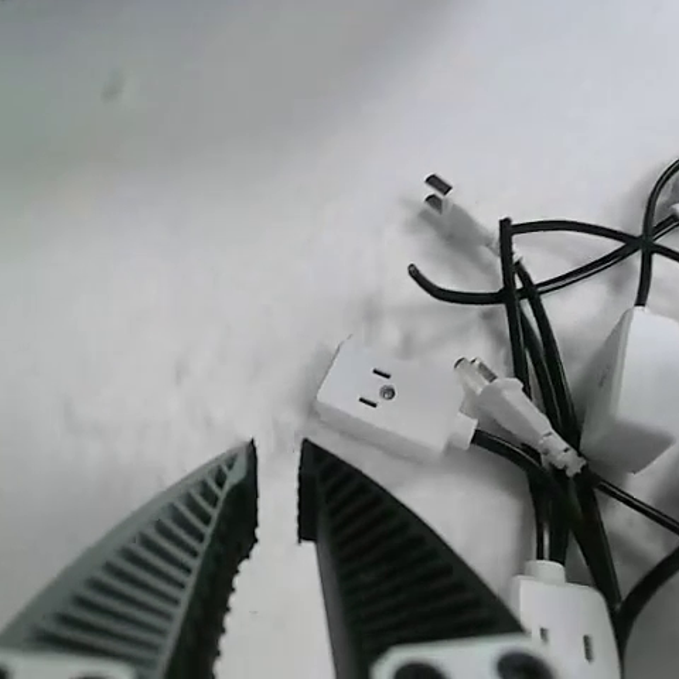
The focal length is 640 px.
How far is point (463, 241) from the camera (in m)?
0.277
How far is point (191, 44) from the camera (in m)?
0.379
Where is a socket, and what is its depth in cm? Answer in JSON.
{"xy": [386, 403], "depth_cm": 22.8}
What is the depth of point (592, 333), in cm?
24.5
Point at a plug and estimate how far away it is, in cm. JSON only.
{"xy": [492, 389], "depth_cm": 22.2}
